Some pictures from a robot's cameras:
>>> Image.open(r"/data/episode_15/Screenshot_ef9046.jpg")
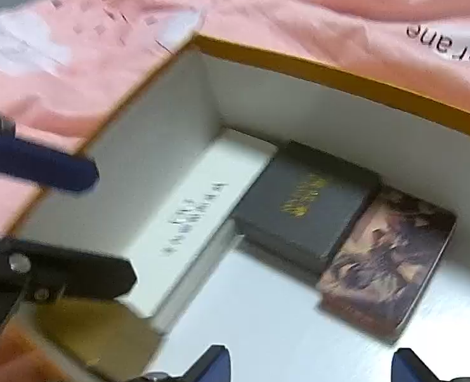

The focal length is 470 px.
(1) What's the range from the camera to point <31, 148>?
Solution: 7.0 in
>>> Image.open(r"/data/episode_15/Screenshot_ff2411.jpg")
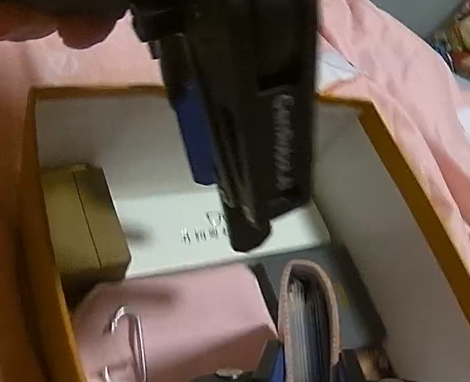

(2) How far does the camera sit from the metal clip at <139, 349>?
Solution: 8.3 in
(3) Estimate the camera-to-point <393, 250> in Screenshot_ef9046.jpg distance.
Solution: 10.9 in
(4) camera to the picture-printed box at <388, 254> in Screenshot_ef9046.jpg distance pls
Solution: 10.8 in
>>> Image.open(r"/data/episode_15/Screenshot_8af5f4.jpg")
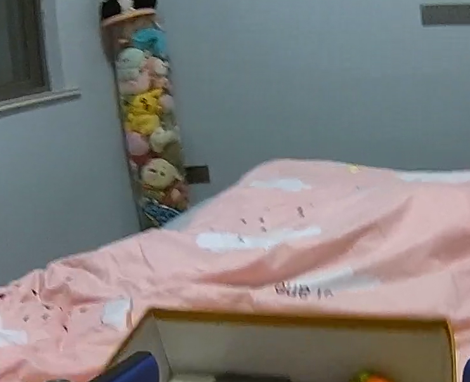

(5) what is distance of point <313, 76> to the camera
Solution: 78.0 in
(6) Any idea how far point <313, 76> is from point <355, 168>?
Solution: 33.6 in
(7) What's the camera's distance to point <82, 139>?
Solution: 77.1 in
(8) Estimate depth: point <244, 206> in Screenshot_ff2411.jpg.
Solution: 5.4 in
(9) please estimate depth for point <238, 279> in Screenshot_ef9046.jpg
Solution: 12.2 in
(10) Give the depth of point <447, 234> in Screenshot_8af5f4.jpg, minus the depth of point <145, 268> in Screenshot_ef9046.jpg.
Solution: 12.6 in
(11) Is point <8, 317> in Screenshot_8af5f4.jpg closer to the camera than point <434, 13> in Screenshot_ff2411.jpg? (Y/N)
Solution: Y
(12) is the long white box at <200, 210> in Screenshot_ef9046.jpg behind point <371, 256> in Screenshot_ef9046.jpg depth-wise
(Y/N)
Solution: Y
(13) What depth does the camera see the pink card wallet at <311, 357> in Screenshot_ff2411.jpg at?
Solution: 4.9 in
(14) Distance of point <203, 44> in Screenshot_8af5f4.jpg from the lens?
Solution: 82.7 in
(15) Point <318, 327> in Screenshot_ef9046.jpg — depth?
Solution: 11.0 in
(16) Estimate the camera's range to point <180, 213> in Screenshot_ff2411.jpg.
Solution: 11.7 in
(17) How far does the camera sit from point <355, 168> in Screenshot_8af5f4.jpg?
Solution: 49.0 in
